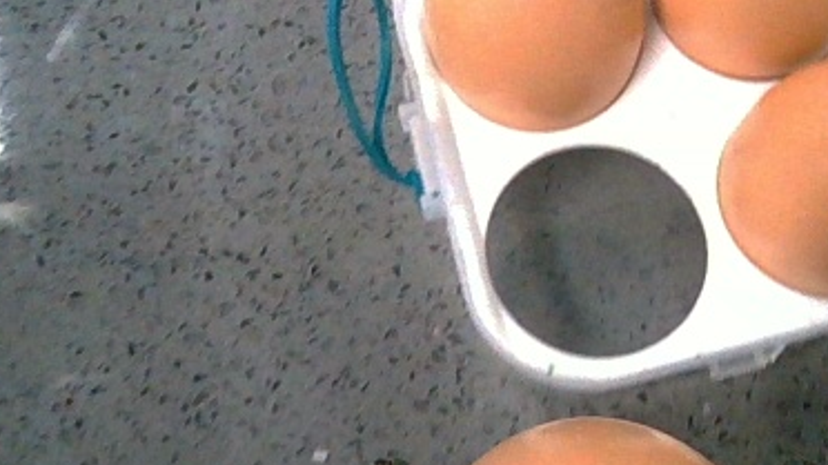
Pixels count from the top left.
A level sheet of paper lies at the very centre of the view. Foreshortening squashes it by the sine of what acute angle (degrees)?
71

